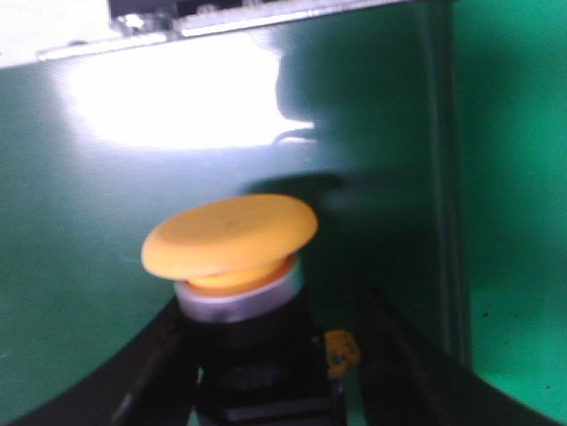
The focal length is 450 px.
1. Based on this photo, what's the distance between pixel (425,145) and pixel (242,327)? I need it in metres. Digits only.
0.077
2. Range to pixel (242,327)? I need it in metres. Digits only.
0.092
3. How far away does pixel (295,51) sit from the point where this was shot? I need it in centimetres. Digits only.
12.9
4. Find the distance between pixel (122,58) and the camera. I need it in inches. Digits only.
5.3
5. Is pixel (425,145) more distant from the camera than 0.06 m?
Yep
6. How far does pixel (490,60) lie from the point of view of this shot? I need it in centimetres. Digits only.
17.7
